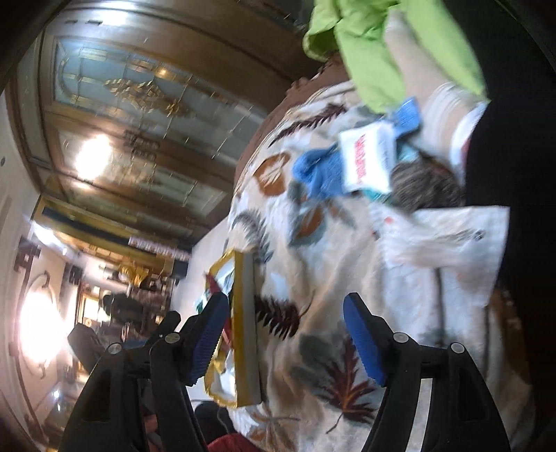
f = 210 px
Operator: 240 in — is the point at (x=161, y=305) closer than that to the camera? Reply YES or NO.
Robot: YES
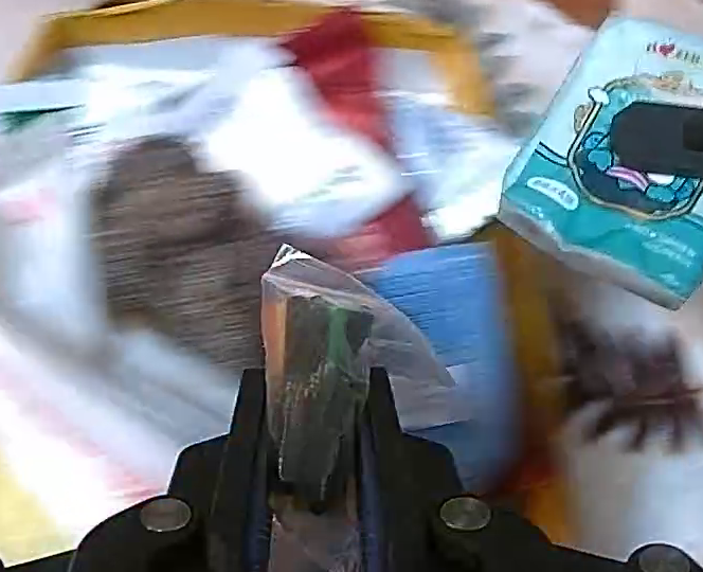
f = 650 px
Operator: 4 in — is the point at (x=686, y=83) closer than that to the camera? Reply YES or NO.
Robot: NO
